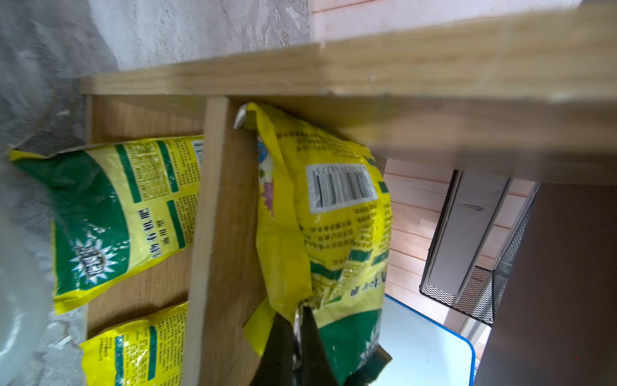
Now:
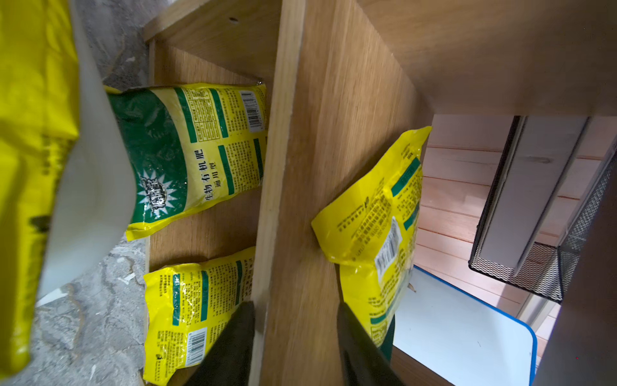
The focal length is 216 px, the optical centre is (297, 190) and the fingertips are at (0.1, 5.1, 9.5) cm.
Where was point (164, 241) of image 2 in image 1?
[105, 301]
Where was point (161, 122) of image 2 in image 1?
[98, 186]
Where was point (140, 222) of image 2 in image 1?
[73, 290]
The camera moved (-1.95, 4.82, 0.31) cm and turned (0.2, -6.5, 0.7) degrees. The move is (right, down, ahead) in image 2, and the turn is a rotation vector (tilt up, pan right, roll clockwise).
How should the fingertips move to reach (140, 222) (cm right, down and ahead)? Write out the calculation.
Same point in image 1: (73, 290)
Lens distortion: small
With the camera's turn undone = (73, 290) rotated by (-0.2, 6.5, -0.7) degrees = (119, 283)
Shift in y = 283 - 222 = 61 px
Pixels from centre = 283 - 190 = 93 px
Depth = (focal length * move down - pixels from centre * move ahead) / shift = (216 * 4.82 - 93 * 0.31) / 61 = (1041.12 - 28.83) / 61 = 1012.29 / 61 = 16.6 cm
Right of the camera ≈ -12.1 cm
Down from the camera ≈ 2.3 cm
From the fingertips = (right, down, depth) - fingertips = (-12.1, 2.3, 16.6) - (0.1, 5.1, 9.5) = (-12.2, -2.8, 7.1) cm
Between the fingers? no
